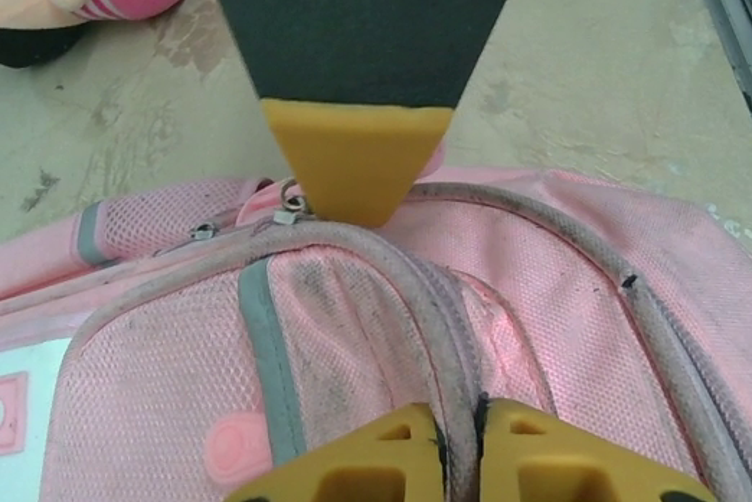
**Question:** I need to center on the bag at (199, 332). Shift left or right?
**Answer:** left

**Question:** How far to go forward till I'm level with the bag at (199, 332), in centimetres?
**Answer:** 2.8 centimetres

